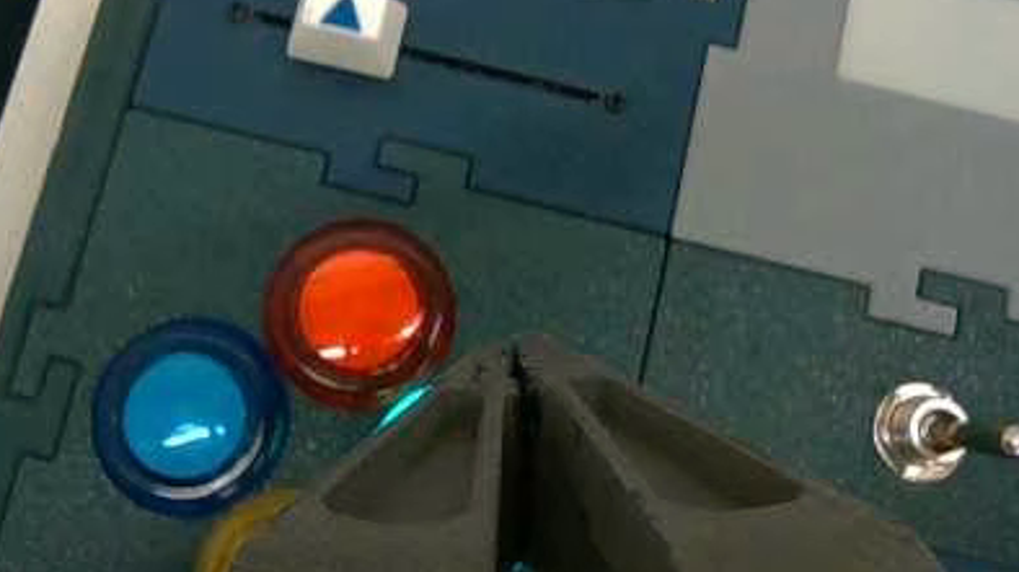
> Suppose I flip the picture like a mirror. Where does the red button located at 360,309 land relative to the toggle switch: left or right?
right
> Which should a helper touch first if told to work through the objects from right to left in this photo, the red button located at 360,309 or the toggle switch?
the toggle switch
